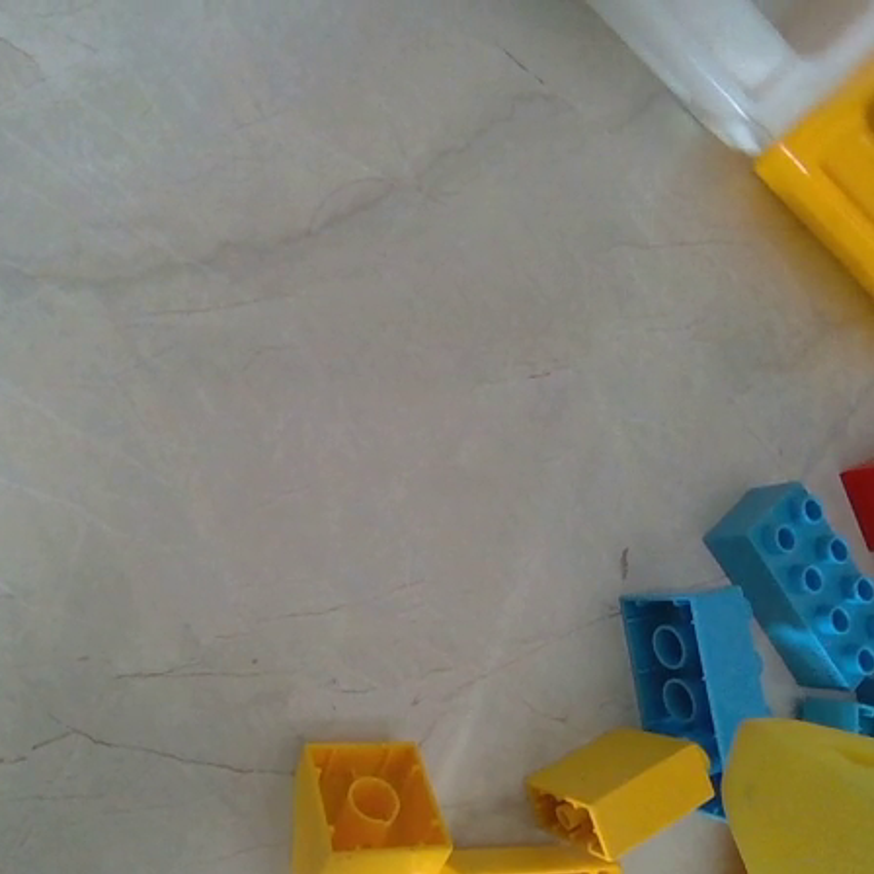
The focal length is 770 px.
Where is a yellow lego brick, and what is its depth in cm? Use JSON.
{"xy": [371, 849], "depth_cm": 17.6}
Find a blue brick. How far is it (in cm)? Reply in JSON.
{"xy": [773, 545], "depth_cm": 24.0}
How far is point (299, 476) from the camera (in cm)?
21.8
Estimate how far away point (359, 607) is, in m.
0.217
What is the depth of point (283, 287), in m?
0.226
